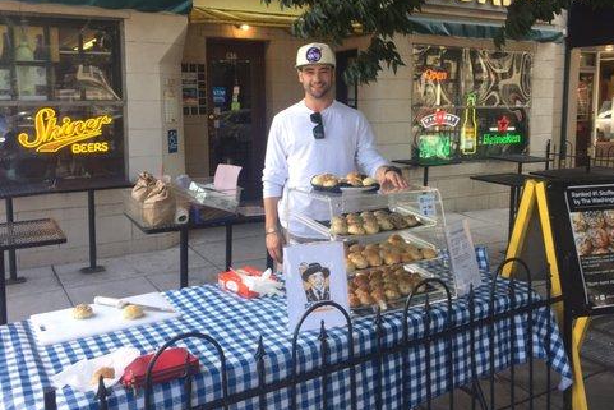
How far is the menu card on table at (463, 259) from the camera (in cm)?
271.9
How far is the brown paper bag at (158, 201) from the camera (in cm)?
381.8
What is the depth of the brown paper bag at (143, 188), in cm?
391.4
